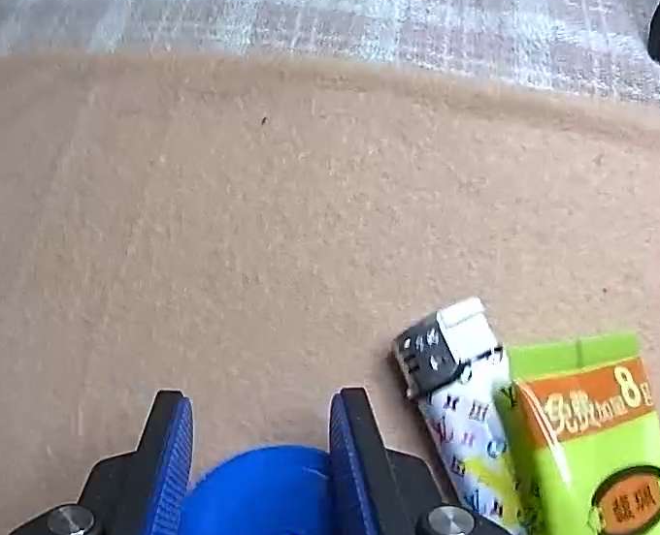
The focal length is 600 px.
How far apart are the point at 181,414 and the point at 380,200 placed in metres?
0.079

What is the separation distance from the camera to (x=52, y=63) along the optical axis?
0.191 m

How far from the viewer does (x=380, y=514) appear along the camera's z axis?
87 mm

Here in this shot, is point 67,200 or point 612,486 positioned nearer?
point 612,486

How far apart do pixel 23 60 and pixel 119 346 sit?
0.401 feet

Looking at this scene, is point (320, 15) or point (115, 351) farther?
point (320, 15)

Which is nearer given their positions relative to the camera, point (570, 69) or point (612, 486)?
point (612, 486)

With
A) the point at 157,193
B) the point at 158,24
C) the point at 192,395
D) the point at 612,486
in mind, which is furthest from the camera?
the point at 158,24

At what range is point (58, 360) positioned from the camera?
0.152 metres

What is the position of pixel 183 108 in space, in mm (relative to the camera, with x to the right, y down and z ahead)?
(-45, -49, 177)

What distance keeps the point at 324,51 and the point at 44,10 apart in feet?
0.392

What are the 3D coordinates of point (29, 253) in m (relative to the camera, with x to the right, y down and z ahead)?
(-0.090, -0.004, 0.165)

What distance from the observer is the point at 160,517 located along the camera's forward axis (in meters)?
0.089

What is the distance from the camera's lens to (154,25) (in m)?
0.192

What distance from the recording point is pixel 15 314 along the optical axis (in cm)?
15.8

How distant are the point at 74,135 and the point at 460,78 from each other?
0.123 metres

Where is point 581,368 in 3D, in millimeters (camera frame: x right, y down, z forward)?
(56, 22, 124)

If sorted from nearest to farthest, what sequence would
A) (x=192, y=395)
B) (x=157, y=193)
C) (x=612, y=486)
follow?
(x=612, y=486)
(x=192, y=395)
(x=157, y=193)

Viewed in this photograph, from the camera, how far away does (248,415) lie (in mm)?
143

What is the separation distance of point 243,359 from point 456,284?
0.187ft

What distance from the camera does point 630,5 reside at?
0.179 metres

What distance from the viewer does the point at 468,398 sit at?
0.419ft

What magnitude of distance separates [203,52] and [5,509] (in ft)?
0.503
